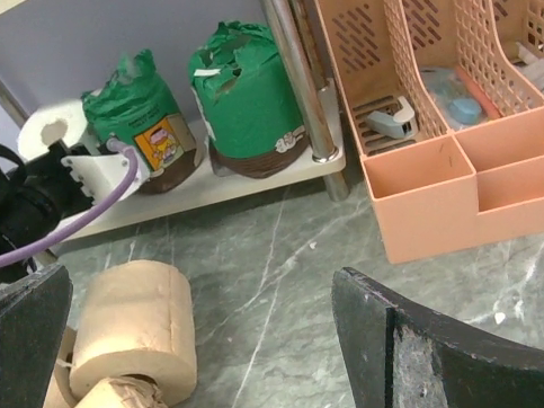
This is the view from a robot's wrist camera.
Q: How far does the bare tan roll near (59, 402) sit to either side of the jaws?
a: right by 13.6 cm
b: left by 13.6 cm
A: b
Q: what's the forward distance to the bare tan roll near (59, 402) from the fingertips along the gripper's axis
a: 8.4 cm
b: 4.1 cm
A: b
